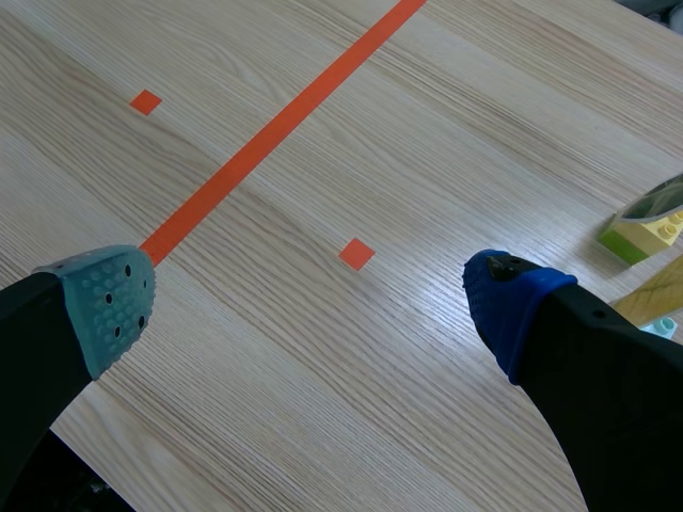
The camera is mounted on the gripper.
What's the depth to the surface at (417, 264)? Roughly 0.320 m
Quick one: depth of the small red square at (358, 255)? Roughly 0.317 m
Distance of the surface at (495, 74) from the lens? Roughly 0.401 m
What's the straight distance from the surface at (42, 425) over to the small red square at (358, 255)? Roughly 0.249 m
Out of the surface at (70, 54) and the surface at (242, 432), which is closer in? The surface at (242, 432)
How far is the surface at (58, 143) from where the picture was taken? Roughly 0.328 m
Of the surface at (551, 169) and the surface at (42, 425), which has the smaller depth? The surface at (42, 425)
